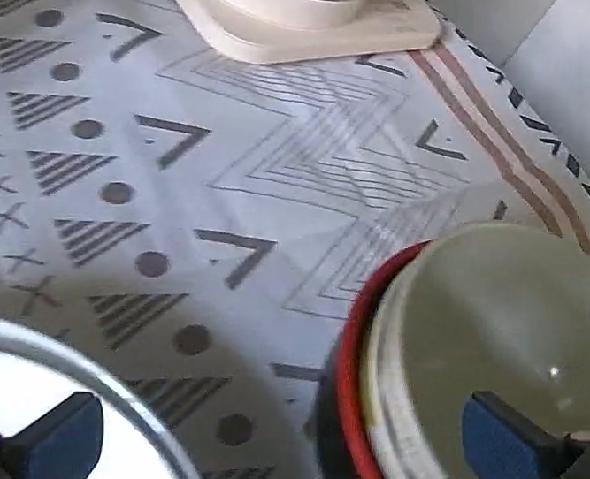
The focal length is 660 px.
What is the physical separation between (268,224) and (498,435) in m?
0.259

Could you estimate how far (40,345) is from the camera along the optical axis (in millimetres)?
236

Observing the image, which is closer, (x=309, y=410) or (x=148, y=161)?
(x=309, y=410)

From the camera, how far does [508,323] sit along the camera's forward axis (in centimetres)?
30.8

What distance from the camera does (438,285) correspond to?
0.273 m

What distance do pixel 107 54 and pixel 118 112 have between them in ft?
0.153

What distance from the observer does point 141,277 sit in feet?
1.050

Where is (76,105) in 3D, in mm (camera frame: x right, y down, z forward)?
(-127, -79, 366)

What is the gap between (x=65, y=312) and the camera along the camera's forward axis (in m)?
0.293

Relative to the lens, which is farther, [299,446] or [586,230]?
[586,230]

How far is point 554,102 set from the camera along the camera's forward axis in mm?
1144

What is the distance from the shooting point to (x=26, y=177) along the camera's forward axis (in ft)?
1.075

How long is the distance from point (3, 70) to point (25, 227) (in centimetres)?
11.5

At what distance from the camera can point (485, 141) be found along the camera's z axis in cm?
50.9

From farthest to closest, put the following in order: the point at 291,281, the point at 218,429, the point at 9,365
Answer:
the point at 291,281 > the point at 218,429 > the point at 9,365

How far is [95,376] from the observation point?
9.42 inches

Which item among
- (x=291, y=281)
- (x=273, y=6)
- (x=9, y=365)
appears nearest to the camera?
(x=9, y=365)

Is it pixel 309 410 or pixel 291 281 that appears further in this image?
pixel 291 281

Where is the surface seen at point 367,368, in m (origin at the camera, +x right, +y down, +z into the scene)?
(0.027, 0.047, 0.239)

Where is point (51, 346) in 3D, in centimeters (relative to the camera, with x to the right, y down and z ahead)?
(-9.2, 4.1, 23.7)

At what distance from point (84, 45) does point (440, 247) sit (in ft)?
0.860

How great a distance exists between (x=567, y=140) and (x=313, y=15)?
2.804ft

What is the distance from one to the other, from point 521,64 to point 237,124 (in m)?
0.933
